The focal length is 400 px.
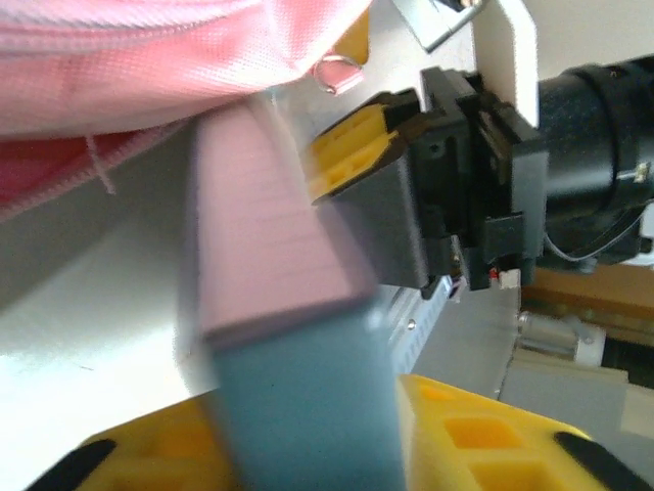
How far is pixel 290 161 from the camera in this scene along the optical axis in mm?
74

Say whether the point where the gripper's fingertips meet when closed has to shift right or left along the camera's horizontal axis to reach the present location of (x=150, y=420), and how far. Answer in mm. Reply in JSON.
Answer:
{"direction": "left", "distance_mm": 33}

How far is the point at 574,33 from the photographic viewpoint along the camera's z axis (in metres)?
0.519

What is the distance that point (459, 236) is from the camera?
15.5 centimetres

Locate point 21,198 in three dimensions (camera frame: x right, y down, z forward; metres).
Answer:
(-0.074, -0.011, 0.096)

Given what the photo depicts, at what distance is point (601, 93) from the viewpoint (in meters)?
0.141

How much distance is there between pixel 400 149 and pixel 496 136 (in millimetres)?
31

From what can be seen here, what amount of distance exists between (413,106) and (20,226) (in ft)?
0.482

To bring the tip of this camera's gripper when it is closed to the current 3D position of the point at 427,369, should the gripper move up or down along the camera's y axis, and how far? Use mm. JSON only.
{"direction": "down", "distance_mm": 90}

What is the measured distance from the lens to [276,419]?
0.149 ft

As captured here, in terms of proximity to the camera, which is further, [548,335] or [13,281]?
[548,335]

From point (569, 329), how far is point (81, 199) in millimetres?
904

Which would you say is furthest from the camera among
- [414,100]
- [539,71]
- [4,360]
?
[539,71]

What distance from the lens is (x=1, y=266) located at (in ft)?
0.344

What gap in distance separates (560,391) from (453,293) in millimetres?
486

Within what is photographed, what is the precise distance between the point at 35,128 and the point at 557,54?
2.127ft

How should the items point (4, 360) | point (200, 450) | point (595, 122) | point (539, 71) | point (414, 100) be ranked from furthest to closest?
point (539, 71) → point (414, 100) → point (595, 122) → point (4, 360) → point (200, 450)

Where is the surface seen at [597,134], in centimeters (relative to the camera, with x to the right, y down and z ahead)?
(9.5, -3.9, 14.0)

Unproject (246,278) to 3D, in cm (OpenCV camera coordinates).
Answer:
(-1.0, 0.4, 4.9)

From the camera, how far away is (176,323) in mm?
152

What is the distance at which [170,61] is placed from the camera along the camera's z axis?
0.225 feet

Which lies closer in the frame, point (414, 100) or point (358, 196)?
point (358, 196)

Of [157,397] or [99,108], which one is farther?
[157,397]

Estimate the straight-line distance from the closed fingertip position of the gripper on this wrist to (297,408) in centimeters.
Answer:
5.1

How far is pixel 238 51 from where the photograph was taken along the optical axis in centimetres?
8.0

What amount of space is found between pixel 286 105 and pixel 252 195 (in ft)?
0.445

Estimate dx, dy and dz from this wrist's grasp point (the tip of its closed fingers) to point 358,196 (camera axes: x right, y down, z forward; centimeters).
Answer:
(0.9, -5.2, 4.9)
